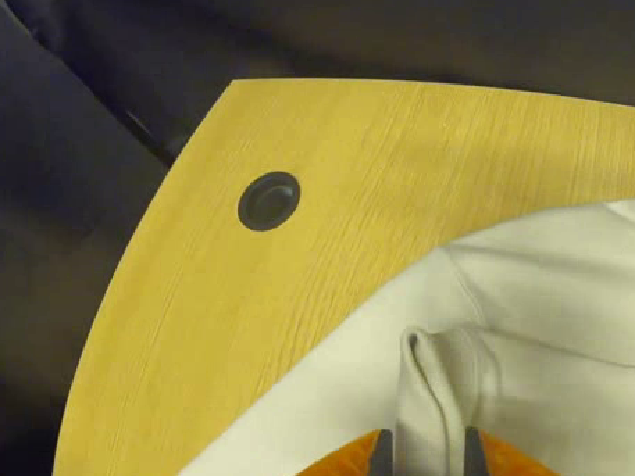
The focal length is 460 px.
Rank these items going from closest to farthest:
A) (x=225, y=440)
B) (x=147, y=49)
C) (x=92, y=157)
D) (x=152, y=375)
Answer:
(x=225, y=440)
(x=152, y=375)
(x=147, y=49)
(x=92, y=157)

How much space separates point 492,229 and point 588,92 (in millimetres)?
164

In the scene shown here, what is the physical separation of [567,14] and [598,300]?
0.225m

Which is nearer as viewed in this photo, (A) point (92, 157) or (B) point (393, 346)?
(B) point (393, 346)

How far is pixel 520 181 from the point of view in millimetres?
289

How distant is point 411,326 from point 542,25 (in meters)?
0.258

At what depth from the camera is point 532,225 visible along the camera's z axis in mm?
258

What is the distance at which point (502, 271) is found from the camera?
0.250 metres

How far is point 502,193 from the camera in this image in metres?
0.290

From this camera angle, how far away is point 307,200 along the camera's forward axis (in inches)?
13.85

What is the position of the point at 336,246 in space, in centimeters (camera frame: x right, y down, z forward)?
(1.4, 0.7, 32.1)

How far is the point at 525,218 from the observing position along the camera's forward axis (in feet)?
0.863

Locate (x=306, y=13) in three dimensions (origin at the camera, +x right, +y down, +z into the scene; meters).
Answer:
(-0.022, -0.224, 0.354)

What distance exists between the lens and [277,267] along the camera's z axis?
1.094 feet

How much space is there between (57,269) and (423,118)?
1.685 ft

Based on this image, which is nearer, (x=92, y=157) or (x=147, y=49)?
(x=147, y=49)

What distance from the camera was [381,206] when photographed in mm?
323

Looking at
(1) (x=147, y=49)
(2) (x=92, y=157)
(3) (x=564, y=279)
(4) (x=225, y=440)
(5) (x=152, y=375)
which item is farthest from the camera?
(2) (x=92, y=157)

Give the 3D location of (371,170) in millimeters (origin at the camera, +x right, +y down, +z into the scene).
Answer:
(41, -60, 342)

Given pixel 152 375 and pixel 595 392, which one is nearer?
pixel 595 392

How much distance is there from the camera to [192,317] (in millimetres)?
345

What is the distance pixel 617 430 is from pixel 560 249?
0.129 metres

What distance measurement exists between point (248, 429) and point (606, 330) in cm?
23.9
